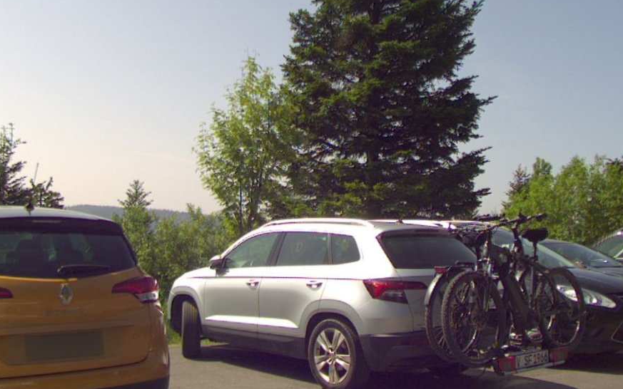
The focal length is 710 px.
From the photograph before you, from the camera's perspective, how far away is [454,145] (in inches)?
761

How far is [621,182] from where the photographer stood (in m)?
36.3

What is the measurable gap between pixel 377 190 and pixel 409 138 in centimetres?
293

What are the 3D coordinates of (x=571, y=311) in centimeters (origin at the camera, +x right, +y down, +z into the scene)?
(222, 98, 642)

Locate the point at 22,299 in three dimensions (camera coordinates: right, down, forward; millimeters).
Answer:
(-1733, 605, 4057)

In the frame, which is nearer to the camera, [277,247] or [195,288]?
[277,247]

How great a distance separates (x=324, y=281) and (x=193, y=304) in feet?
7.84

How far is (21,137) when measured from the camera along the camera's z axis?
2138cm

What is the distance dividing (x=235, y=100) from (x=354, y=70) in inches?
228

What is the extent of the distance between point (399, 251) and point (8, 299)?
363 centimetres

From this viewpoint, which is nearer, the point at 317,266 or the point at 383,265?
the point at 383,265

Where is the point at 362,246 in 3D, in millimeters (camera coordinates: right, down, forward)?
(457, 471, 6687)

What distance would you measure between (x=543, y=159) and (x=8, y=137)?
1956 inches

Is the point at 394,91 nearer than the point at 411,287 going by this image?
No

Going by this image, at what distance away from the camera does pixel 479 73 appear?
63.3 ft

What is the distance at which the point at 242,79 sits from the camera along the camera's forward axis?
39.8 feet

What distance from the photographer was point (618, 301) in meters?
7.97

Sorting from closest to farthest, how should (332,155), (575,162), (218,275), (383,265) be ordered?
(383,265) < (218,275) < (332,155) < (575,162)

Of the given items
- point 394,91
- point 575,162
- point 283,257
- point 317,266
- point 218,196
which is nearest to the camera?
point 317,266

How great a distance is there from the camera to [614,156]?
4058cm

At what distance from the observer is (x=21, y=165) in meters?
21.3

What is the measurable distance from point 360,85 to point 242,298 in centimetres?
1020

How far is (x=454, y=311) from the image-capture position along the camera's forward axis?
5.91 metres
